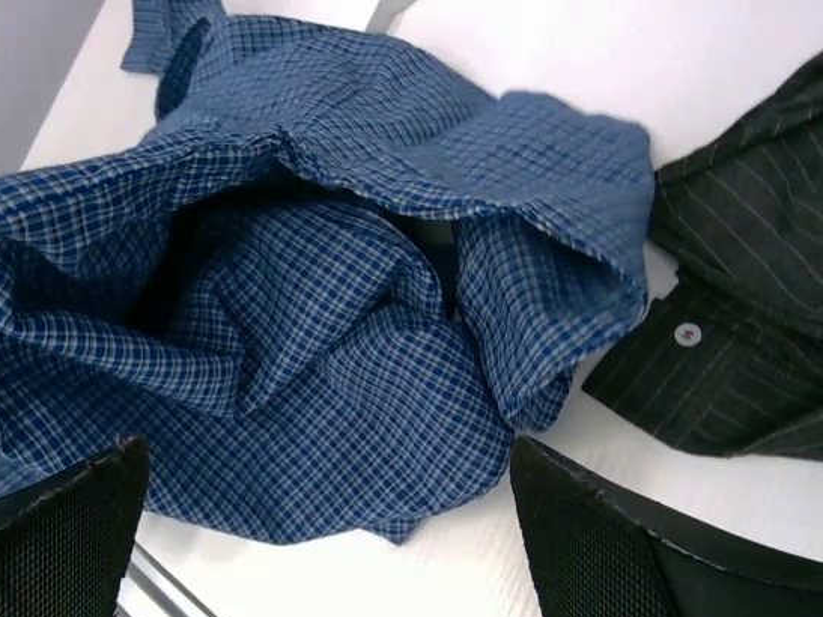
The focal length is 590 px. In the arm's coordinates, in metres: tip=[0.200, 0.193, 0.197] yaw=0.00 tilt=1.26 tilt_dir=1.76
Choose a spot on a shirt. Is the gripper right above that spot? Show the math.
Shirt: pixel (718, 375)
Where the gripper would land: (476, 498)
Offset right in the picture ≈ 0.103 m
Offset up in the picture ≈ 0.055 m
Picture right, in the arm's axes = (cos(yaw), sin(yaw)) = (cos(0.00), sin(0.00)) = (1.000, 0.000)
Picture up, in the arm's axes = (-sin(yaw), cos(yaw)) = (0.000, 1.000)
Move = offset right × picture right + offset up × picture up = 0.103 × (1.000, 0.000) + 0.055 × (0.000, 1.000) = (0.103, 0.055) m
Target = tip + move = (0.200, 0.193) + (0.103, 0.055) = (0.303, 0.248) m
Distance to move = √(0.103² + 0.055²) = 0.117 m
Lined up (within 0.02 m)? 0.117 ≥ 0.02, so no
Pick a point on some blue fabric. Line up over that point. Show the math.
Blue fabric: pixel (309, 398)
Where the gripper would land: (476, 498)
Offset right in the picture ≈ -0.072 m
Offset up in the picture ≈ 0.049 m
Picture right, in the arm's axes = (cos(yaw), sin(yaw)) = (cos(0.00), sin(0.00)) = (1.000, 0.000)
Picture up, in the arm's axes = (-sin(yaw), cos(yaw)) = (0.000, 1.000)
Move = offset right × picture right + offset up × picture up = -0.072 × (1.000, 0.000) + 0.049 × (0.000, 1.000) = (-0.072, 0.049) m
Target = tip + move = (0.200, 0.193) + (-0.072, 0.049) = (0.128, 0.242) m
Distance to move = √((-0.072)² + 0.049²) = 0.087 m
Lined up before the move (within 0.02 m)? 0.087 ≥ 0.02, so no
